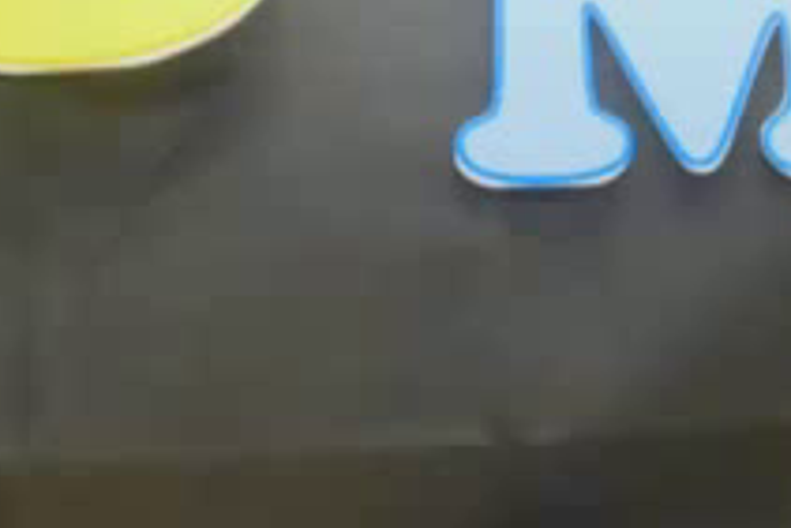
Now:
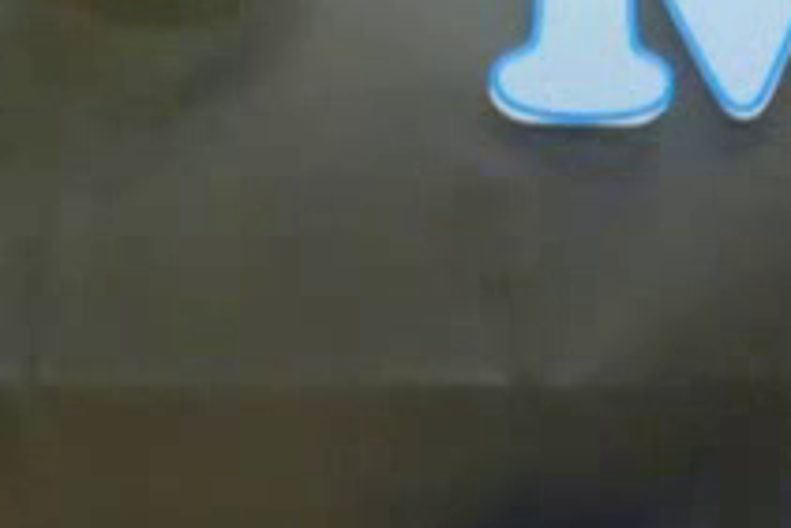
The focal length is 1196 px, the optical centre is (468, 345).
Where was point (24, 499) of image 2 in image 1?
out of view
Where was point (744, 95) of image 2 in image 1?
[701, 150]
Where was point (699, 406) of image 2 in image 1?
[673, 454]
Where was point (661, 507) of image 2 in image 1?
out of view
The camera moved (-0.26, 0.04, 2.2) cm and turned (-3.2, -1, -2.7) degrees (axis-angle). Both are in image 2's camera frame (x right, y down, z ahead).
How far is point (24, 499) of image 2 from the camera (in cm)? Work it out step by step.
Same point in image 1: out of view, so can't triangulate
Estimated depth ≈ 79.9 cm
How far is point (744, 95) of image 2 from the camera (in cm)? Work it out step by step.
Same point in image 1: (701, 150)
Lens distortion: too large to triangulate
Estimated depth ≈ 79.3 cm
